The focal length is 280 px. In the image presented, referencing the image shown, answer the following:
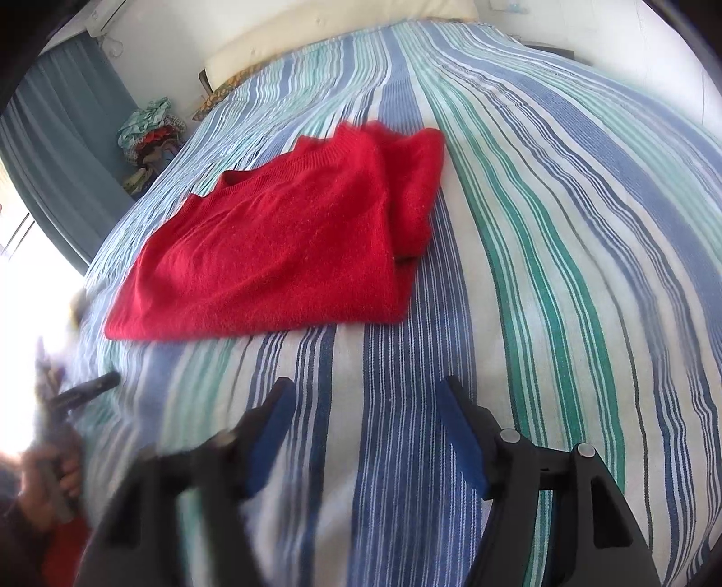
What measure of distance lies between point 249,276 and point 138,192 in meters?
2.123

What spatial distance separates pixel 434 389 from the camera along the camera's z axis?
106 millimetres

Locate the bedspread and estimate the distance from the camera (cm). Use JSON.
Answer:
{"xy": [541, 225], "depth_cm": 13.3}

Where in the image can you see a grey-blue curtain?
[59, 158]

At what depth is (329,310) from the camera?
136mm

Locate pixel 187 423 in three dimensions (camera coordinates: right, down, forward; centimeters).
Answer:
(-10.4, 6.8, 12.8)

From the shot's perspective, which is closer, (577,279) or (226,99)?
(577,279)

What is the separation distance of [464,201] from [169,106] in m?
2.411

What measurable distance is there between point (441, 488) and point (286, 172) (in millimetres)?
300

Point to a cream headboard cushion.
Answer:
(339,32)

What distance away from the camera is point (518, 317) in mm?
111

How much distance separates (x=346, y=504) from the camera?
89 mm

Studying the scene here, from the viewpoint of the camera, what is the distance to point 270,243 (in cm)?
18.2

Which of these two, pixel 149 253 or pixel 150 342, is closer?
pixel 150 342

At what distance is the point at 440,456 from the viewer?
9.1cm

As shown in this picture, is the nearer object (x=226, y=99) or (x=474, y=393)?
(x=474, y=393)

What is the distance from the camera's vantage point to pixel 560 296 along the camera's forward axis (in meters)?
0.108

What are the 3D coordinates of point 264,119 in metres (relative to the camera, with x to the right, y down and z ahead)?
(-0.317, -0.597, 0.695)

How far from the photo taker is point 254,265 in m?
0.180

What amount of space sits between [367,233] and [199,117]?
77.32 inches
